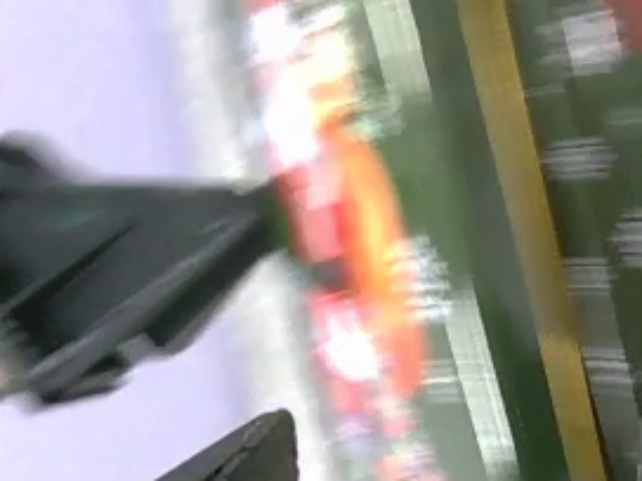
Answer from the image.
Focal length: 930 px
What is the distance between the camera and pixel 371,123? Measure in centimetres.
Approximately 18.2 centimetres
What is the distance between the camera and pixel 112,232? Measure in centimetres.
Approximately 29.8 centimetres
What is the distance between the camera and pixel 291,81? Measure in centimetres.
Approximately 22.0 centimetres
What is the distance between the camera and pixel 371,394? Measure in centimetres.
Approximately 22.4 centimetres
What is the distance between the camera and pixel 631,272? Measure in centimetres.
Approximately 17.2 centimetres
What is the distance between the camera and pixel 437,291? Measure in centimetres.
Approximately 17.2 centimetres
